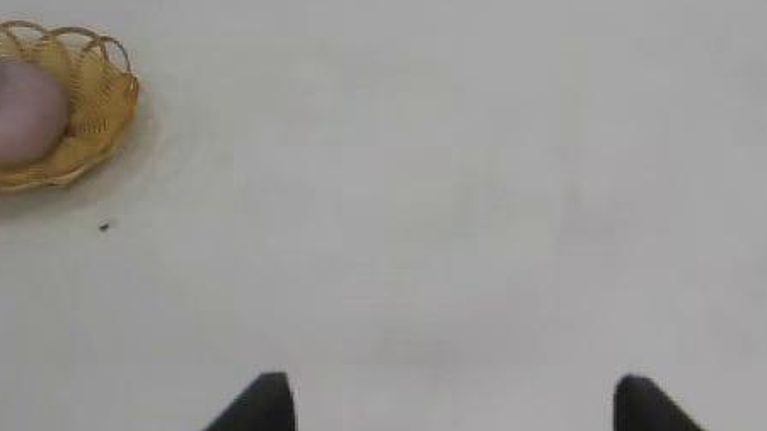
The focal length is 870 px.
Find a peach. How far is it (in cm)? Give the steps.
Pixel: (11, 108)
Opposite edges: (9, 58), (9, 166)
Size in pixels = 166 − 58 = 108 px
Real size ≈ 6.3 cm
Depth = focal length × real size / size in pixels = 870 × 6.3 / 108 = 50.8 cm
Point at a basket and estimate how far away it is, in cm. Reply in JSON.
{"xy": [99, 101], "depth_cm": 52.9}
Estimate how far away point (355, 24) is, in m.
0.59
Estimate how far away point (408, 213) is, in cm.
50.4
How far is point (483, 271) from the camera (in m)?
0.48
